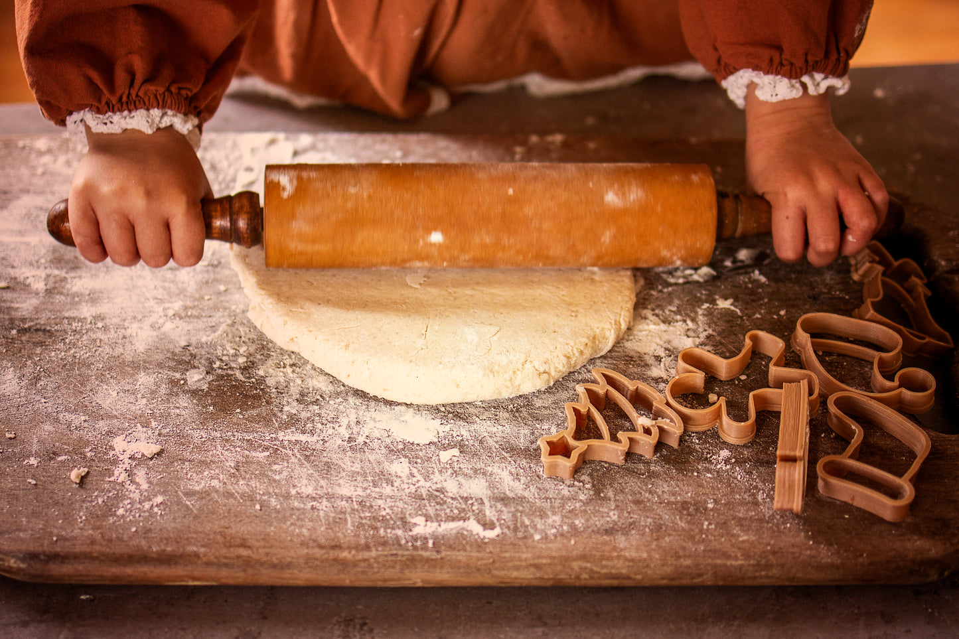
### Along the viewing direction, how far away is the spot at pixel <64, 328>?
442 millimetres

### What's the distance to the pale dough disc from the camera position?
427 millimetres

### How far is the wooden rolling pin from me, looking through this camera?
424 millimetres

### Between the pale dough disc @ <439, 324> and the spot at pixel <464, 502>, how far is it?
94 millimetres

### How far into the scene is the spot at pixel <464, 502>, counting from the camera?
370 millimetres

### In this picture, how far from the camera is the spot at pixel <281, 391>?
413 millimetres

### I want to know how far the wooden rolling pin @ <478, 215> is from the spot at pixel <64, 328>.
212 millimetres

